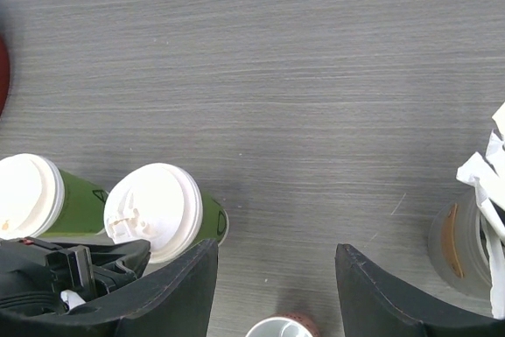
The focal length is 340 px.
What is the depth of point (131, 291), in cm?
8.9
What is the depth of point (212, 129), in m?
0.429
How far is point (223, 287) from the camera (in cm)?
39.3
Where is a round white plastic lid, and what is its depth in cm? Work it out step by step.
Position in the image: (154, 206)
Edges: (114, 188), (197, 232)
Apparent size = sqrt((197 - 114)^2 + (232 - 188)^2) = 94 px
Real size: about 8.6 cm
Depth = focal length * real size / apparent size = 340 * 8.6 / 94 = 31.1 cm
